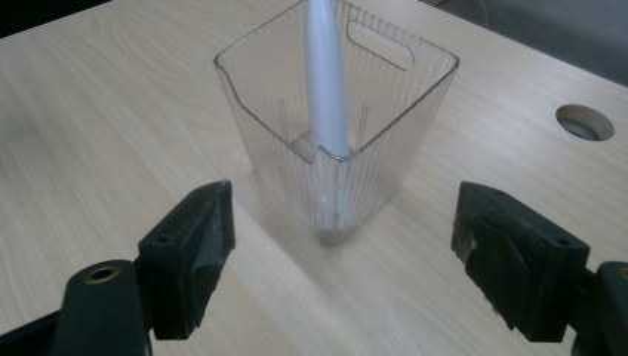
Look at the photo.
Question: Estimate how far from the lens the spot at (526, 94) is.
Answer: roughly 32.7 centimetres

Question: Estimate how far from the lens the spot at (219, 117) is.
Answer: roughly 31.0 centimetres

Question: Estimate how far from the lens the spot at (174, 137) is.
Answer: roughly 29.6 centimetres

